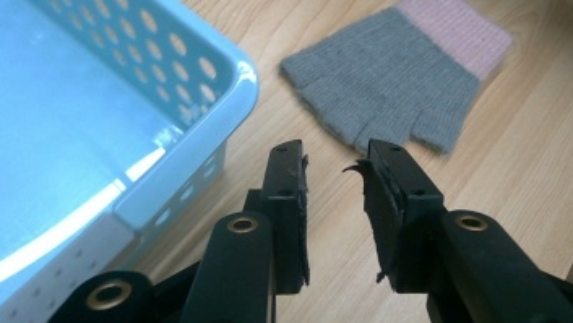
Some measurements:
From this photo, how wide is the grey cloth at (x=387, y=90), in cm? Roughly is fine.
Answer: 11
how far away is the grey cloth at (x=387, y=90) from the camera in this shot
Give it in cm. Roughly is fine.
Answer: 24
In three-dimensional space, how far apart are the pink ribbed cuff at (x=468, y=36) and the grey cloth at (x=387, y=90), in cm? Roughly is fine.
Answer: 10
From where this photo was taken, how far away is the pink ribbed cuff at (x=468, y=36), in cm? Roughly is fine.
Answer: 27
